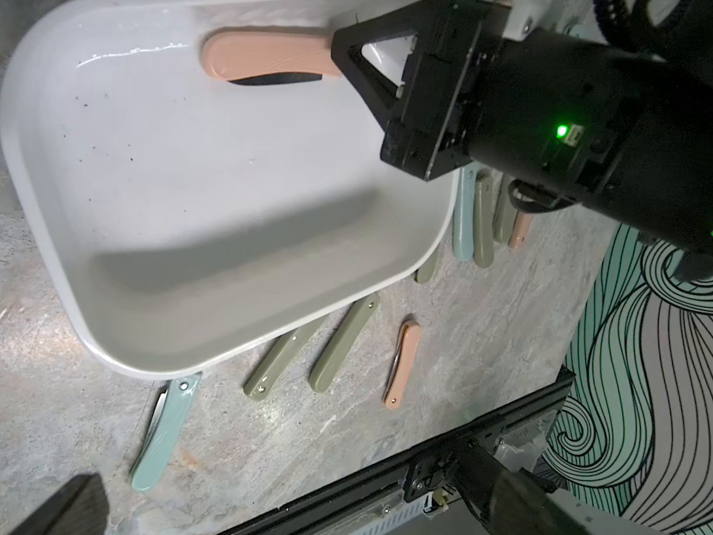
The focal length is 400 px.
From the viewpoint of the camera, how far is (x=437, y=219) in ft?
1.049

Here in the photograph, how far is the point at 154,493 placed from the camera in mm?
292

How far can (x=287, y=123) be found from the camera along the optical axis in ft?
0.837

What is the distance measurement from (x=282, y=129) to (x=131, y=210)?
106 millimetres

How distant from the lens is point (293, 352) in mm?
319

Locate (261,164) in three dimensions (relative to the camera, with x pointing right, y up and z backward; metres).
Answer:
(-0.064, 0.063, -0.253)

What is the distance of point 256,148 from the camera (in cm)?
24.7

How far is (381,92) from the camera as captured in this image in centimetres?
22.7

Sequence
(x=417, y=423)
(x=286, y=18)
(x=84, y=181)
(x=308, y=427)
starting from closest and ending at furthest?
(x=84, y=181) → (x=286, y=18) → (x=308, y=427) → (x=417, y=423)

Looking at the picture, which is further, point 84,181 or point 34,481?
point 34,481

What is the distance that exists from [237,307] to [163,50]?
144mm

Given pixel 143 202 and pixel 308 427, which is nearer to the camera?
pixel 143 202

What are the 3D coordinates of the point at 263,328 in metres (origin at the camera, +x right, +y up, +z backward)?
(-0.058, -0.035, -0.237)

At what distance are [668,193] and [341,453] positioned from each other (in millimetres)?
359

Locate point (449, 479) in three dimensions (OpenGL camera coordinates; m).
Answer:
(0.118, -0.263, -0.554)

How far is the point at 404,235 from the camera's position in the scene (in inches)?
12.93

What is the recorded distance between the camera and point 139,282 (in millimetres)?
227

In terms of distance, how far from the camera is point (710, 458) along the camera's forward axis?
66.8 centimetres

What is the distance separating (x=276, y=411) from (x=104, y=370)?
15.3cm

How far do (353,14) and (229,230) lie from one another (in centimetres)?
14.1

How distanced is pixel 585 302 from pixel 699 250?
0.561 m

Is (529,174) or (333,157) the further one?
(333,157)

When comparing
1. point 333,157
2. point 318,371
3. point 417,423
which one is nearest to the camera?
point 333,157
